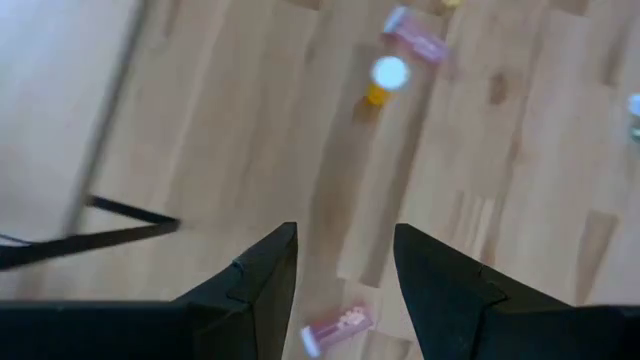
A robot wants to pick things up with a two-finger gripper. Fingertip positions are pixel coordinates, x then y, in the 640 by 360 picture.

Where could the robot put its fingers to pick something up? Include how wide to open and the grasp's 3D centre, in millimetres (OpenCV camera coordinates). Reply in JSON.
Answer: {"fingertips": [[360, 71], [405, 98]], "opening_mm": 47, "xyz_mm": [55, -88, 293]}

